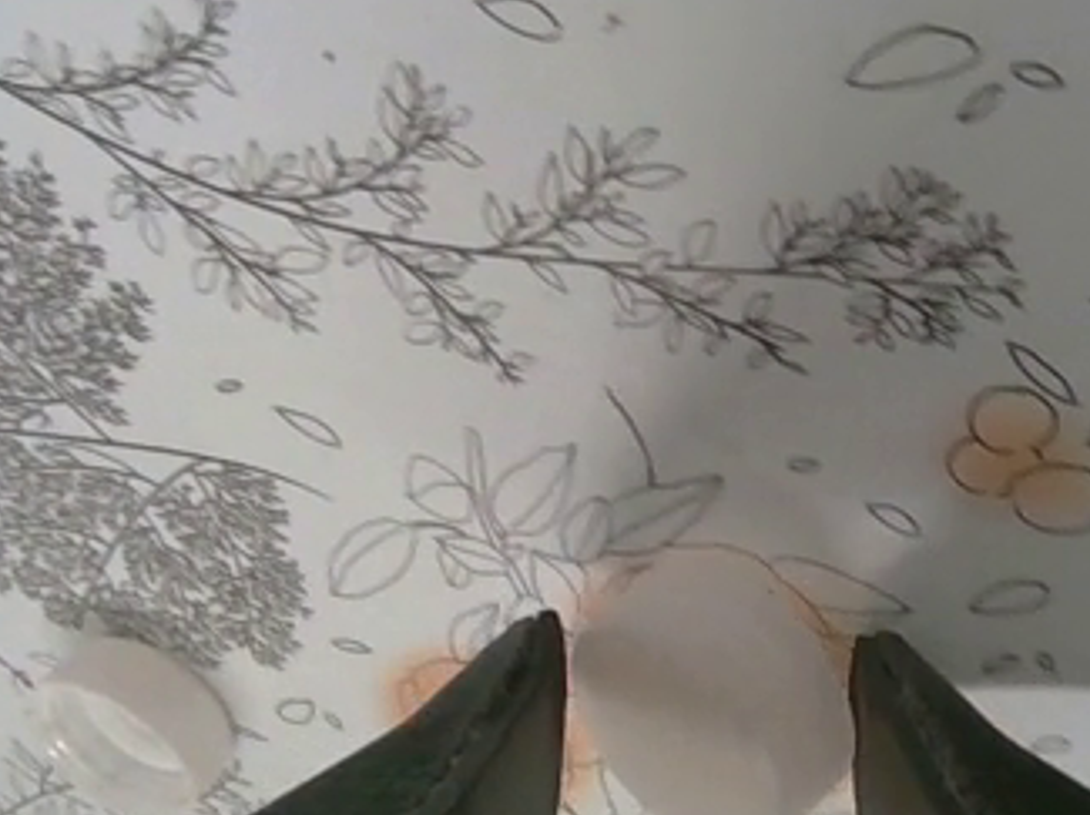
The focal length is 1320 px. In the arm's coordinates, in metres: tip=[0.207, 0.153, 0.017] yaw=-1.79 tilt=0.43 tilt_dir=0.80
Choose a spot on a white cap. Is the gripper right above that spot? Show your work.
White cap: at (135, 729)
Where the gripper would land: (712, 639)
Error right in the image ≈ -0.095 m
Error up in the image ≈ -0.051 m
Image right, in the arm's axes = (cos(yaw), sin(yaw)) = (cos(-1.79), sin(-1.79)) = (-0.217, -0.976)
Image up, in the arm's axes = (-sin(yaw), cos(yaw)) = (0.976, -0.217)
Move = error right × image right + error up × image up = -0.095 × (-0.217, -0.976) + (-0.051) × (0.976, -0.217) = (-0.029, 0.104) m
Goal = tip + move = (0.207, 0.153) + (-0.029, 0.104) = (0.178, 0.257) m
Distance to move = √((-0.029)² + 0.104²) = 0.108 m
Lined up (within 0.02 m)? 0.108 ≥ 0.02, so no
